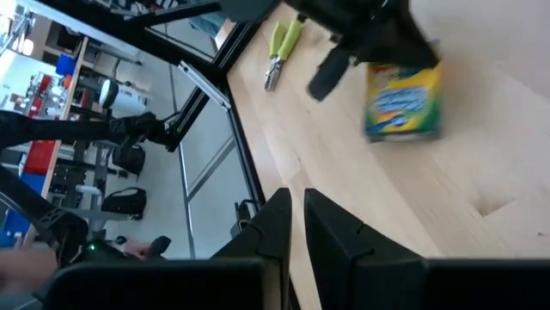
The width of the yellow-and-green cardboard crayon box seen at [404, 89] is 3 inches.
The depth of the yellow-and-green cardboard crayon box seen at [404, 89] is 12 inches.
